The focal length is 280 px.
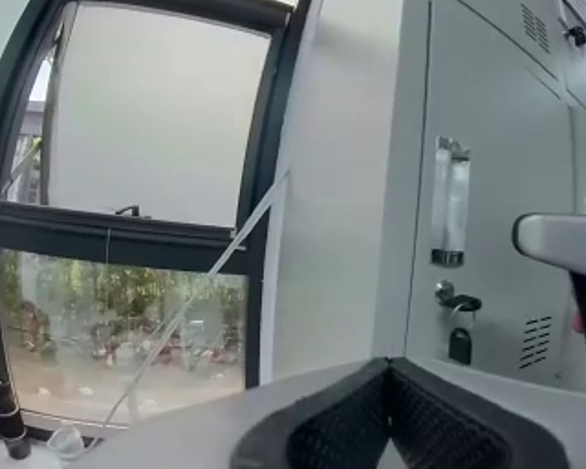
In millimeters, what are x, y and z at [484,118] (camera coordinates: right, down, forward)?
(175, -114, 207)

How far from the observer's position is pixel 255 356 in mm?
830

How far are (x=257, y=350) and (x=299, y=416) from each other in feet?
2.706

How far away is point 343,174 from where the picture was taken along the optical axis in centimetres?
26.9

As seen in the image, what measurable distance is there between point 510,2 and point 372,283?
413 millimetres

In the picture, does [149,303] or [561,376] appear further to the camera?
[149,303]

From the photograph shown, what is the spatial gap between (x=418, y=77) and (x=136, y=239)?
825 mm

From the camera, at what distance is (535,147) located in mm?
227

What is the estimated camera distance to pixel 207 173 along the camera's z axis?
0.948 meters

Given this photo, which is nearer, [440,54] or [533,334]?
[440,54]

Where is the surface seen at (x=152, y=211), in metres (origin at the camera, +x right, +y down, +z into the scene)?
(-0.474, -0.073, 0.946)

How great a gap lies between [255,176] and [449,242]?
732mm

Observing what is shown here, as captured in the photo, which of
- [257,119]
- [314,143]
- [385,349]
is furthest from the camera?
[257,119]

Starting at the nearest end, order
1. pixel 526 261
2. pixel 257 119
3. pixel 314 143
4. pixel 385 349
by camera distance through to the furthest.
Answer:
pixel 385 349
pixel 526 261
pixel 314 143
pixel 257 119

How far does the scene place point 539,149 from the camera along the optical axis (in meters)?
0.228

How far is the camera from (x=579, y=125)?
258 mm

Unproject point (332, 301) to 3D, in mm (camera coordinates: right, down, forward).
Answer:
(36, 65, 265)

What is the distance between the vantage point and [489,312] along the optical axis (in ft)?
0.691

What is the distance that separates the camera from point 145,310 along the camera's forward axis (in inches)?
37.42

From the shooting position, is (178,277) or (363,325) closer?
(363,325)

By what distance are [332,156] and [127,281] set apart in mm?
907

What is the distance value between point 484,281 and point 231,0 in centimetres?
112.2

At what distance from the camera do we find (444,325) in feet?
0.648
